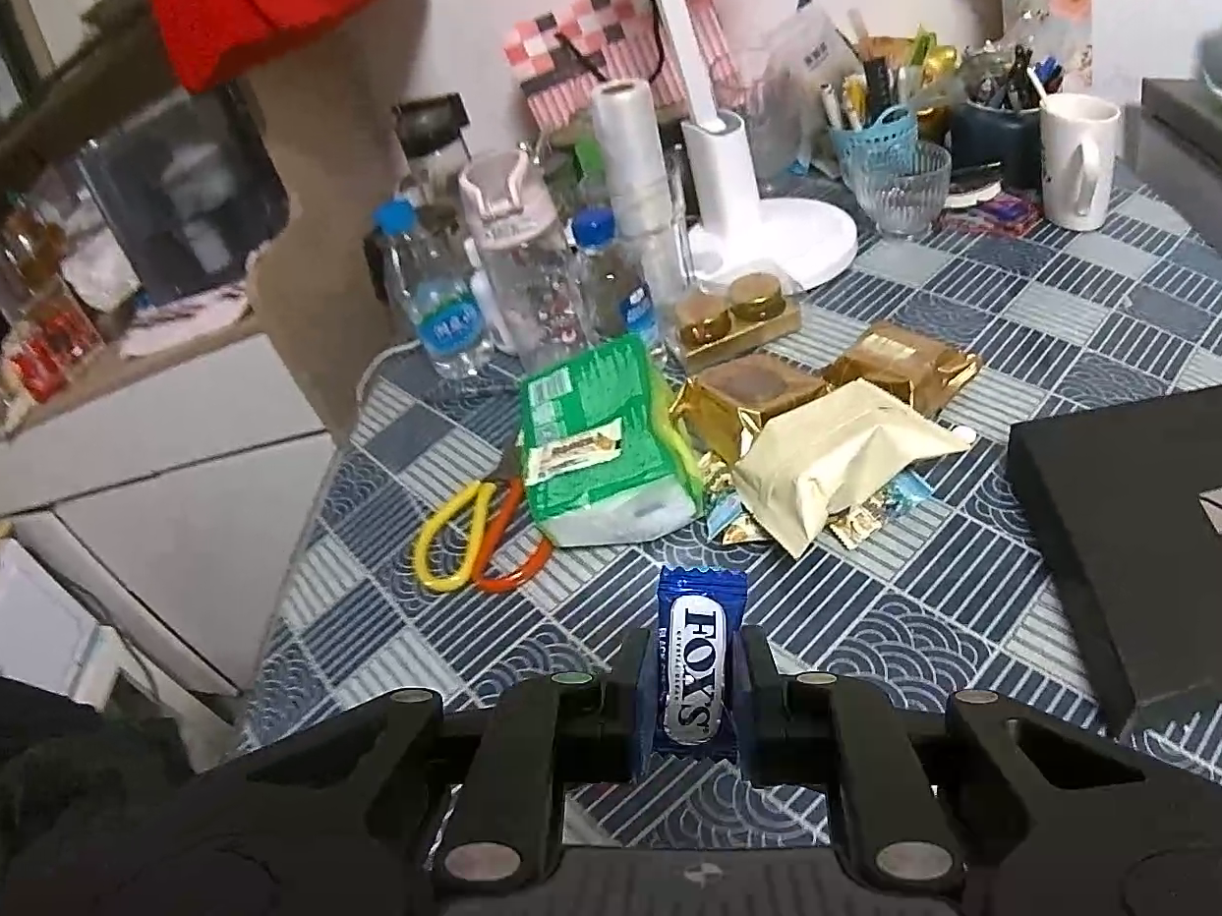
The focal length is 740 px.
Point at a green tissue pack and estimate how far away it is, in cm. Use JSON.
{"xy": [606, 470], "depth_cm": 46.7}
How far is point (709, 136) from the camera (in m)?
0.65
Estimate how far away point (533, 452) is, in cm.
49.8
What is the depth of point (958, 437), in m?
0.45
